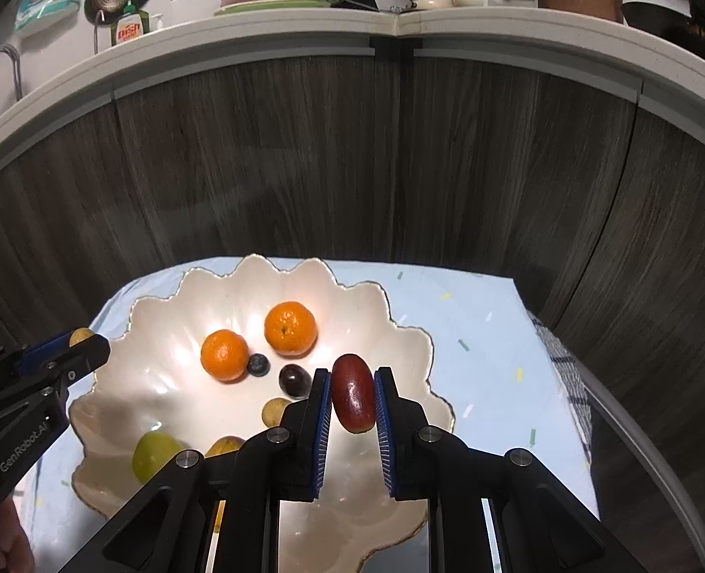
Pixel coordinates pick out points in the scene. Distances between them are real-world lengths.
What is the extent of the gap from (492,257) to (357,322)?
0.260m

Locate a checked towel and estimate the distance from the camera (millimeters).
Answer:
(568,377), 241 millimeters

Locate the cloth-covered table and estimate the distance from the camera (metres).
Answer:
(475, 323), 0.299 metres

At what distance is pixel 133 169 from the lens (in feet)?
1.044

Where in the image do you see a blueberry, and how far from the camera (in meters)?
[258,365], 0.249 meters

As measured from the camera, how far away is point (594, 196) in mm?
230

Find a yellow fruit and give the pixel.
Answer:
(223, 446)

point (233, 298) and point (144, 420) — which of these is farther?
point (233, 298)

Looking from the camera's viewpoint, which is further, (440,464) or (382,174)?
(382,174)

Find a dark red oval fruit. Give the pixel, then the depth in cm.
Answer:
[353, 393], 10.7 cm

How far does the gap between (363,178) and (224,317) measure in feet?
1.199

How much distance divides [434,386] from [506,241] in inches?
9.31

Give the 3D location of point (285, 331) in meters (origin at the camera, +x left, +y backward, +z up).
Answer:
(0.056, -0.246, -0.037)

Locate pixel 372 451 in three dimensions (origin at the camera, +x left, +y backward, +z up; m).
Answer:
(-0.015, -0.195, -0.119)

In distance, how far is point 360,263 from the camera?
38.3 cm

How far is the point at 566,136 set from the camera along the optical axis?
9.17 inches

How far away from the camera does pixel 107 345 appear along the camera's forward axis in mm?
139

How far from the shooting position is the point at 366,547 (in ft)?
0.379

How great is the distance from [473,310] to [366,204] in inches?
12.89

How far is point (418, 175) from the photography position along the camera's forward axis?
490 millimetres

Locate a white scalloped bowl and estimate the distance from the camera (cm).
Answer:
(161, 387), 22.9 cm

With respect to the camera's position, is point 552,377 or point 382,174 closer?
point 552,377

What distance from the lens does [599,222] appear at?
0.234 m
